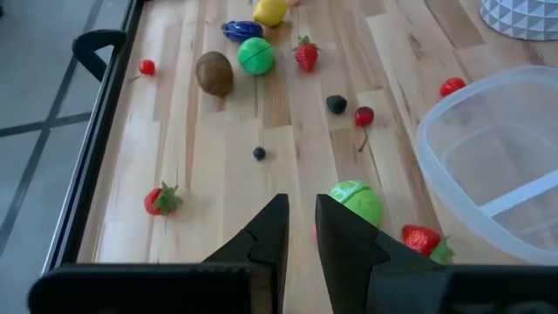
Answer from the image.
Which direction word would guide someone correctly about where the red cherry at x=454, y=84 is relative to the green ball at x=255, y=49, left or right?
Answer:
Right
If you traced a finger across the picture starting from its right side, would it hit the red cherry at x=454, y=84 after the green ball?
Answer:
No
